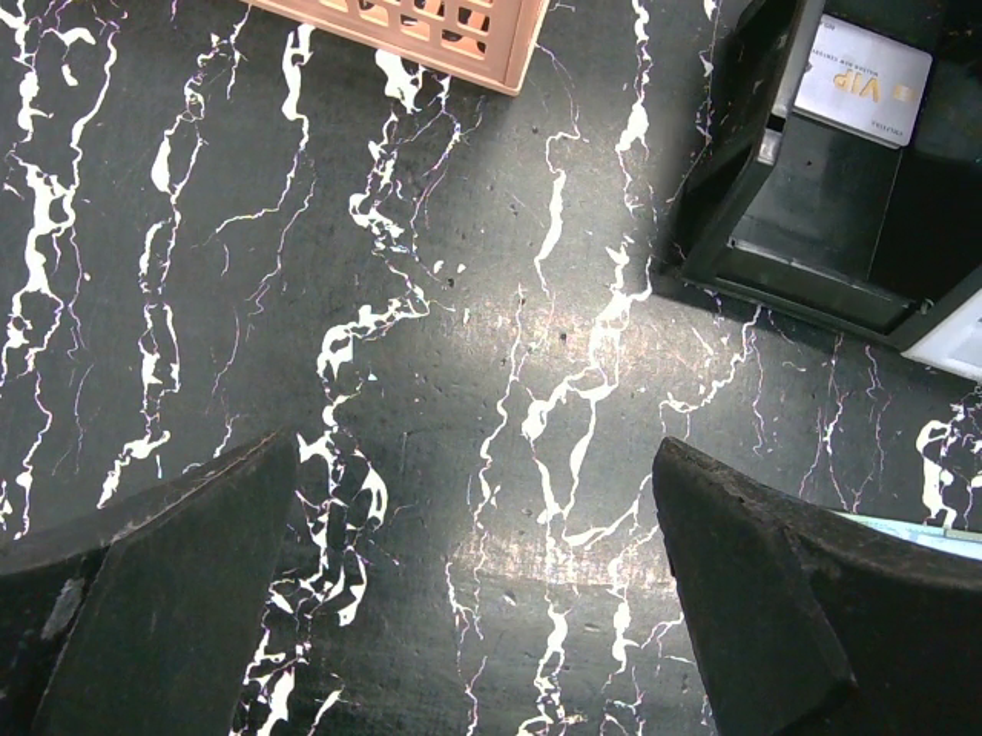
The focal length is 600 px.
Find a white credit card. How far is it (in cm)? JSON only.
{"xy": [864, 80], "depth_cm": 31.8}
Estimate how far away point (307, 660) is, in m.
0.295
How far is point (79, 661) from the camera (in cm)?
7.0
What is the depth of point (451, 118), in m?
0.309
